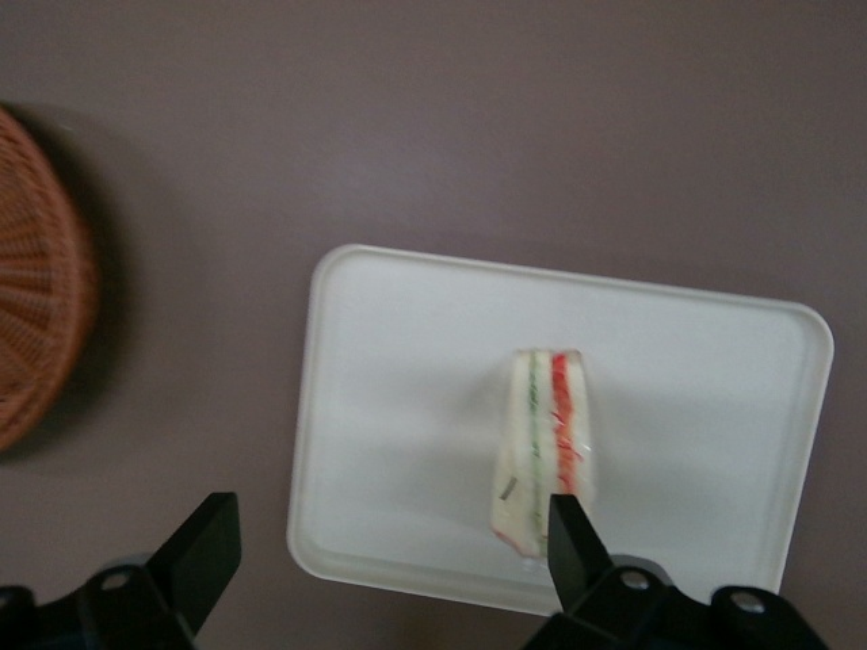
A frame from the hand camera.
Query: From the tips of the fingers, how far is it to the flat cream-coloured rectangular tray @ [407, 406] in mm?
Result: 242 mm
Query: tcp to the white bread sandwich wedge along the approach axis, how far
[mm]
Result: 189 mm
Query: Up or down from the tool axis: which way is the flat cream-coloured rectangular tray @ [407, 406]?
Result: down
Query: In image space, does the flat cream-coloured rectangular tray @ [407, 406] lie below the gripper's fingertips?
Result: no
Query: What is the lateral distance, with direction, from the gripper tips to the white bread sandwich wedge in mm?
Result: right by 87 mm
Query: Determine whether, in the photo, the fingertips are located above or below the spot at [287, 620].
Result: above
